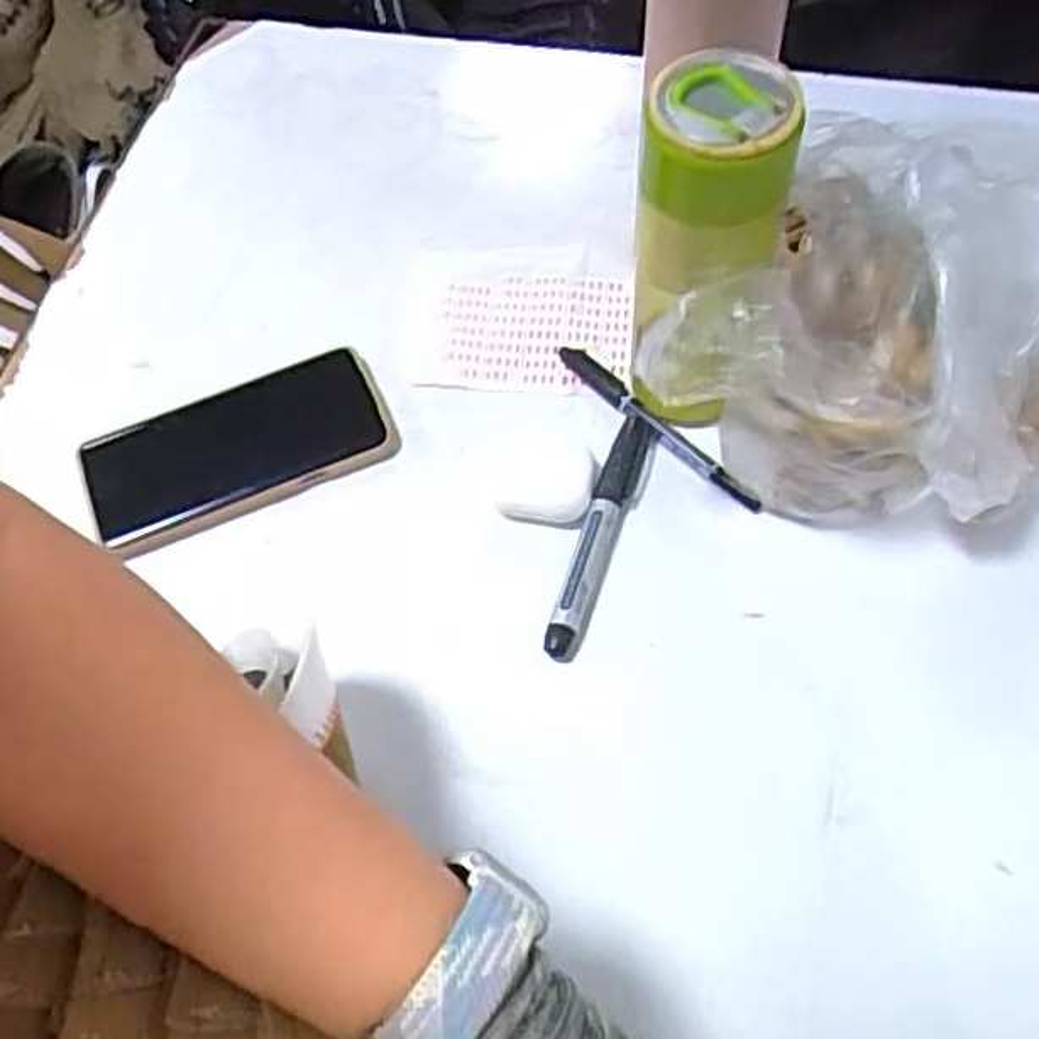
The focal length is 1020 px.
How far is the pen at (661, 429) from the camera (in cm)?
54.9
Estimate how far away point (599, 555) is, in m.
0.51
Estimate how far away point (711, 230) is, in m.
0.45
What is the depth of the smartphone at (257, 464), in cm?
55.9
